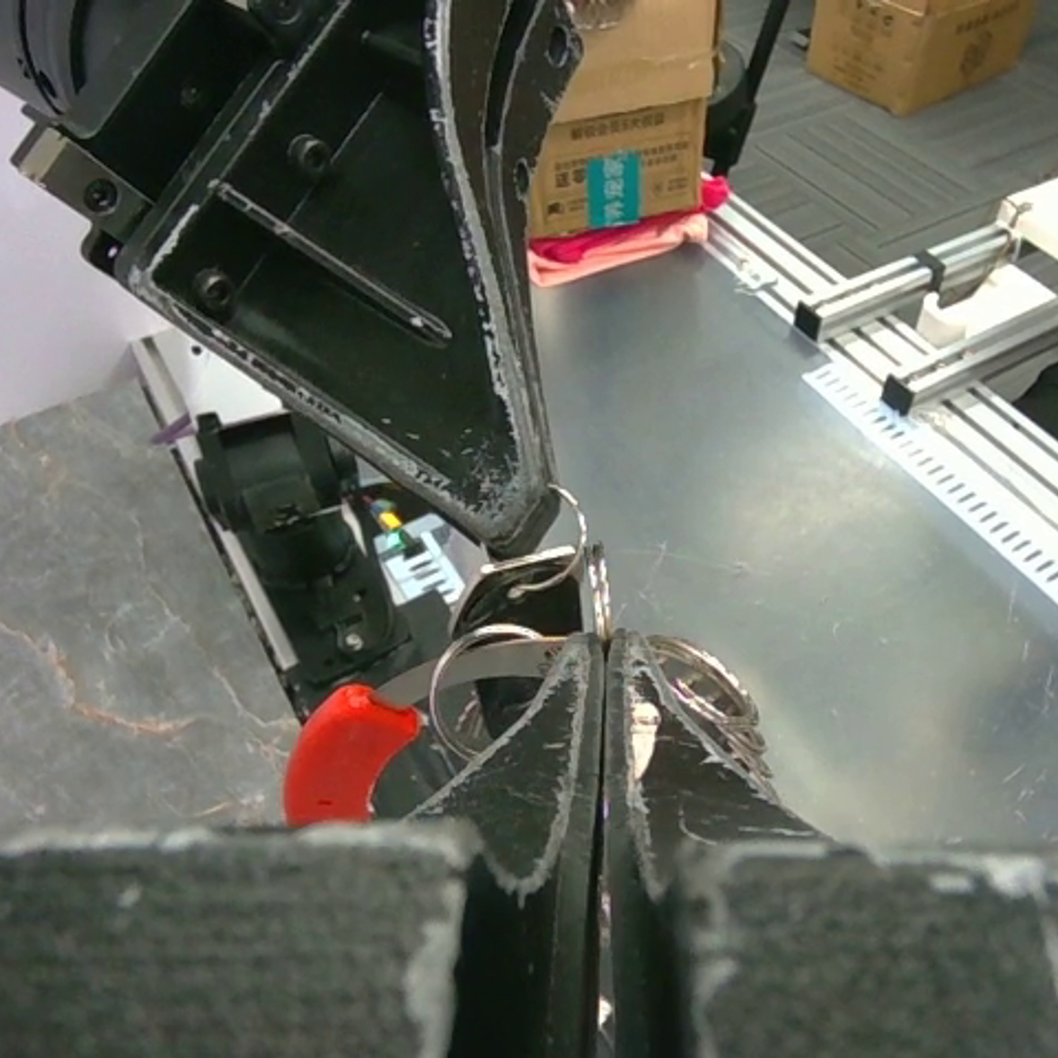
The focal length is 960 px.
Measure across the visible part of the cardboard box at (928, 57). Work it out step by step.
True span: about 67.7 cm
Endpoints: (807, 57), (1017, 57)
Span in the image = 1017 - 807 = 210 px
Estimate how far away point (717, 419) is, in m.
0.76
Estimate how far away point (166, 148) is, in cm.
16.7
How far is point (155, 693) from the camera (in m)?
0.59
